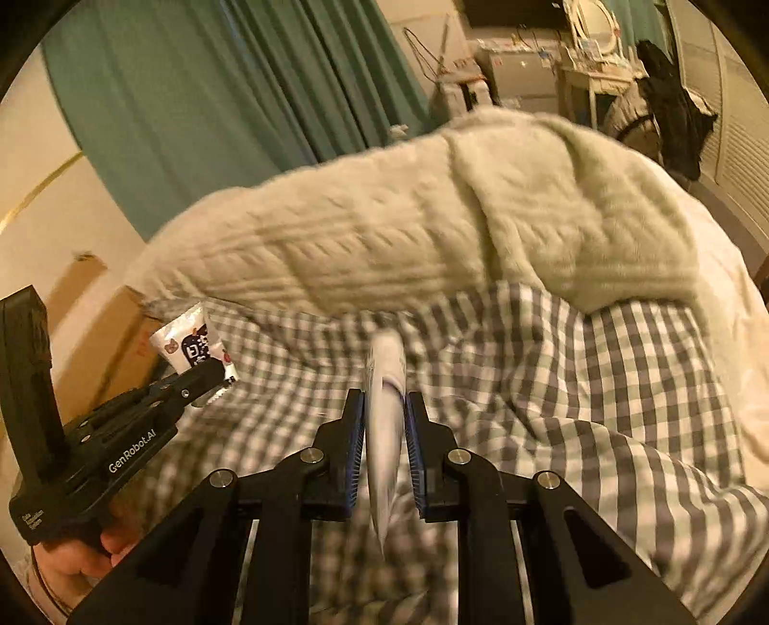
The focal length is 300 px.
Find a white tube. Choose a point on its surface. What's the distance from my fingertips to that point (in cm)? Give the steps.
Where the fingertips would meet: pixel (385, 403), depth: about 12.9 cm
White tube: pixel (385, 414), depth: about 10.5 cm
Ahead = object depth - fingertip depth = 10.5 - 12.9 = -2.4 cm
Right of the fingertips: about 0.0 cm
Down from the fingertips: about -0.2 cm
Straight-line distance = sqrt(ahead^2 + right^2 + down^2) = sqrt((-2.4)^2 + 0.0^2 + (-0.2)^2) = 2.4 cm
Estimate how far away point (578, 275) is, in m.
0.193
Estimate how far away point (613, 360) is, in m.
0.161
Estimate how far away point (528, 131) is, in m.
0.224
